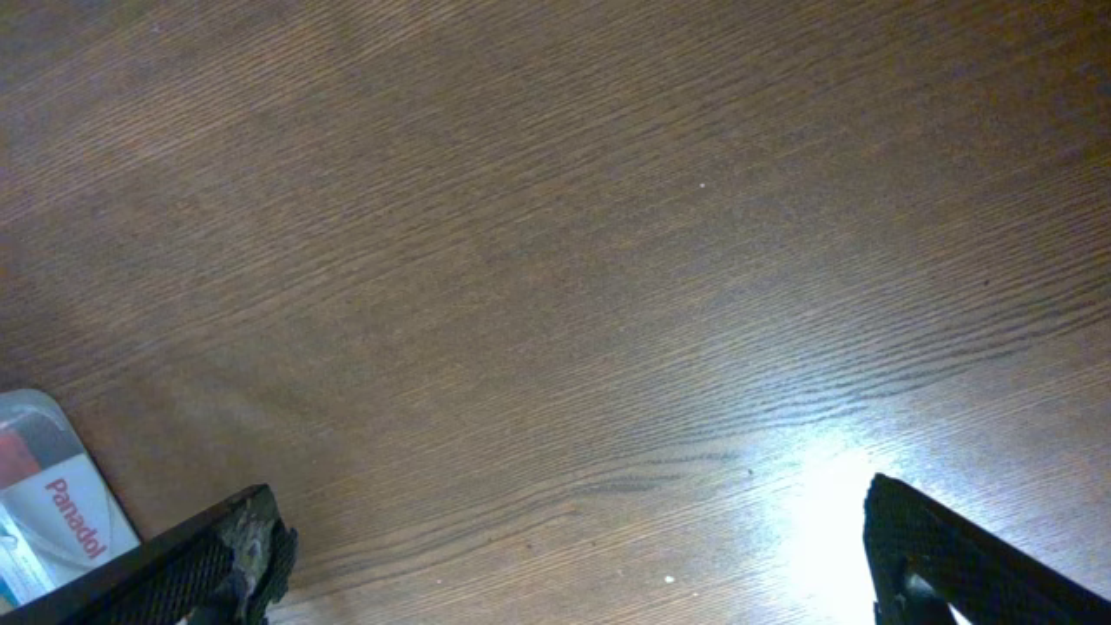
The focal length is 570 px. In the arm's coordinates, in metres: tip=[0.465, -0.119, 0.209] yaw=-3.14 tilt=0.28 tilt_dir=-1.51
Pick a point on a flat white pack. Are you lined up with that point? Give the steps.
Flat white pack: pixel (63, 504)
Where the gripper would land: (558, 316)
Gap right in the image: about -0.262 m
Gap up in the image: about -0.100 m
Image right, in the arm's axes = (cos(yaw), sin(yaw)) = (cos(-3.14), sin(-3.14)) = (-1.000, -0.002)
Image up, in the arm's axes = (-sin(yaw), cos(yaw)) = (0.002, -1.000)
Move = gap right * image right + gap up * image up = -0.262 * (-1.000, -0.002) + (-0.100) * (0.002, -1.000) = (0.262, 0.101) m
Target = tip + move = (0.465, -0.119) + (0.262, 0.101) = (0.727, -0.018) m
Distance to move = sqrt(0.262^2 + 0.101^2) = 0.281 m
Lined up (within 0.02 m)? 0.281 >= 0.02, so no
